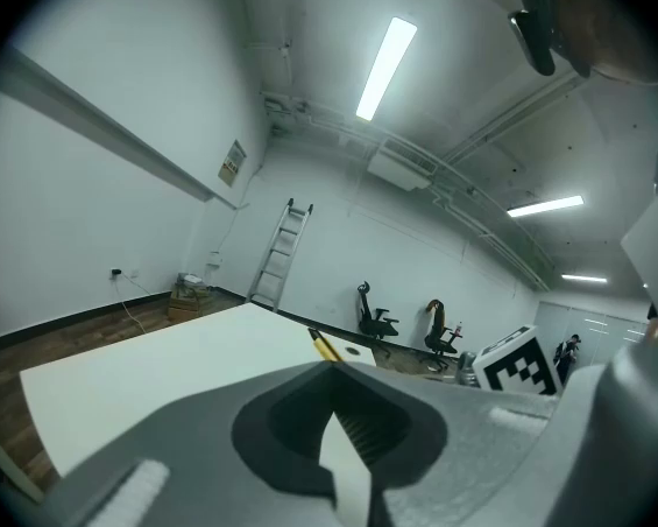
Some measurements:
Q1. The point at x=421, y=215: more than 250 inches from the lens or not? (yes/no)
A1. no

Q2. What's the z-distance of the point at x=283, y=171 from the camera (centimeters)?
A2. Somewhere near 293.3 centimeters.

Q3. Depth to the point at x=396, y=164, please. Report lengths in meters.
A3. 2.414 meters.

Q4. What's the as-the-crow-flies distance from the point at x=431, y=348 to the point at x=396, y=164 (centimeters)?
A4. My estimate is 339.4 centimeters.

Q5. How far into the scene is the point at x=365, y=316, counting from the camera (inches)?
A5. That's 110.1 inches.

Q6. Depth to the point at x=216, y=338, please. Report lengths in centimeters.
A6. The depth is 42.7 centimeters.

